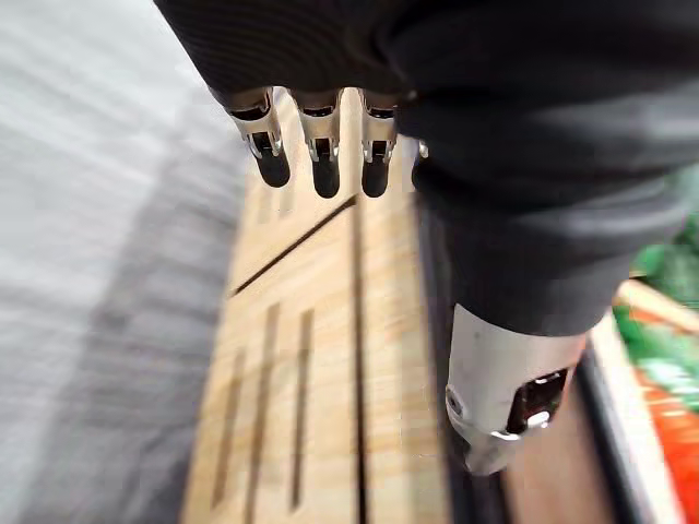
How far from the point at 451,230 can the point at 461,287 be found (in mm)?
14

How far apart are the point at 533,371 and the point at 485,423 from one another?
0.022 meters

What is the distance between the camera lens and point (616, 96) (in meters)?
0.042

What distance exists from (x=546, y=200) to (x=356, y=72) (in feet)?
0.171

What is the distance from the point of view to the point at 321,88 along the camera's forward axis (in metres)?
0.084

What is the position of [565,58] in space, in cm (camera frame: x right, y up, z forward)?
(2.6, 2.7, 4.1)

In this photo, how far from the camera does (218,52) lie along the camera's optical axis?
0.242 feet

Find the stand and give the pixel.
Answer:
[328, 383]

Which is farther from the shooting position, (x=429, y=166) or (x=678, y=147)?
(x=429, y=166)

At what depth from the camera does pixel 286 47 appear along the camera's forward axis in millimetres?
70

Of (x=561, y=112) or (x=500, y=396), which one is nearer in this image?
(x=561, y=112)

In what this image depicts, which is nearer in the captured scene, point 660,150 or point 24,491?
point 660,150

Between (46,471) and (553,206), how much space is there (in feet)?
2.206

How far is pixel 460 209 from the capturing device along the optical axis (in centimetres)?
6.0

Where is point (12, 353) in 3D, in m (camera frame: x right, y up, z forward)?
(-0.502, -0.117, 0.474)

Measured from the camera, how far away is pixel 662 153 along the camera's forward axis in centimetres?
4.5

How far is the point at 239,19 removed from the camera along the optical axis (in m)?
0.063

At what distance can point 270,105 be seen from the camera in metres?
0.119
